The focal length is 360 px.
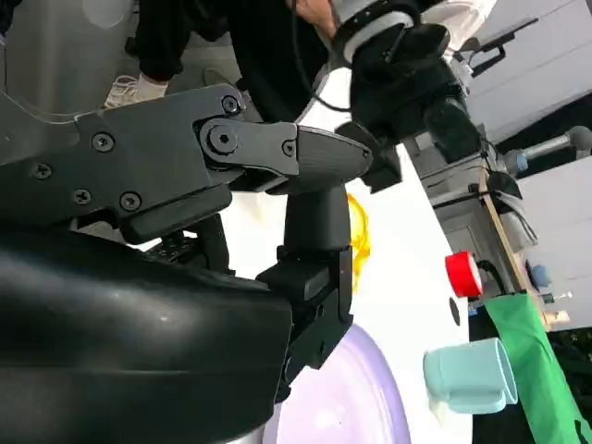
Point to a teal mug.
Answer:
[467, 375]

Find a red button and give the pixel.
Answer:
(462, 272)

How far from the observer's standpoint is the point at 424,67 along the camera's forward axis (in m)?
0.278
